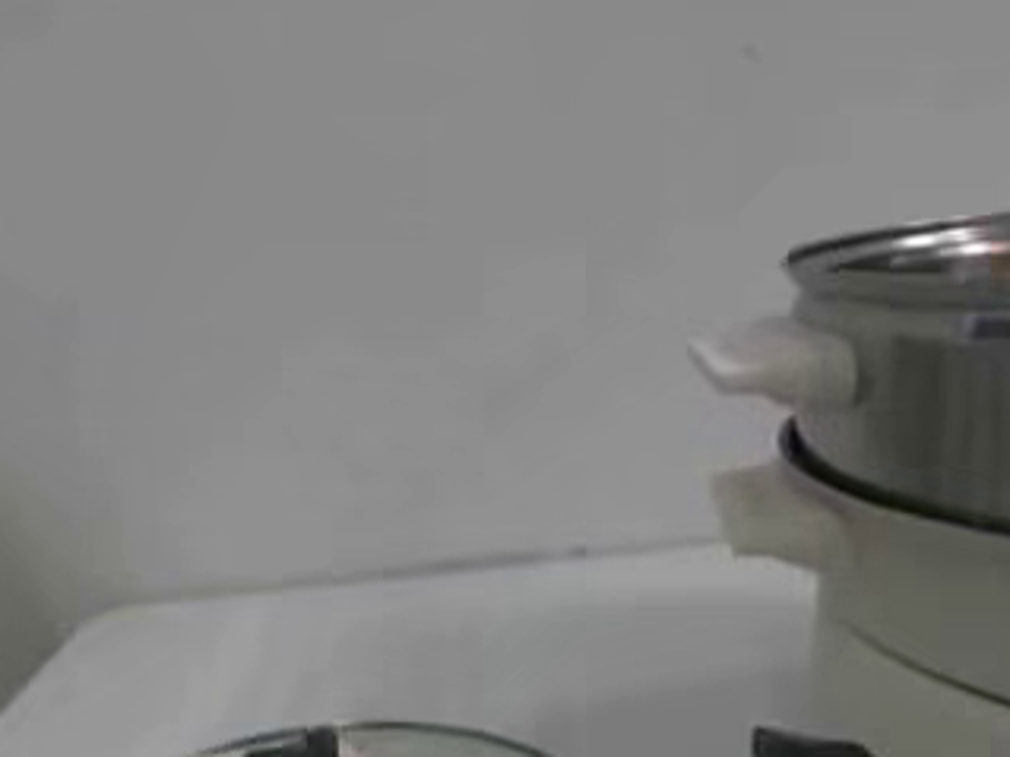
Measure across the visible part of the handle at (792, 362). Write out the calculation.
Physical size ~ 5.3 cm
Edges: (694, 362), (856, 362)
Size in pixels = 856 - 694 = 162 px
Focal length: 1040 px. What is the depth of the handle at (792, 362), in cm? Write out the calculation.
Depth = focal length * physical size / size in pixels = 1040 * 5.3 / 162 = 34.0 cm
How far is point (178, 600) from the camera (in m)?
0.741
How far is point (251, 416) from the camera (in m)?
0.721
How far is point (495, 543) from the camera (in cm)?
74.6
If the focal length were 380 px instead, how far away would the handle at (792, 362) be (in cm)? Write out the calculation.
Depth = focal length * physical size / size in pixels = 380 * 5.3 / 162 = 12.4 cm
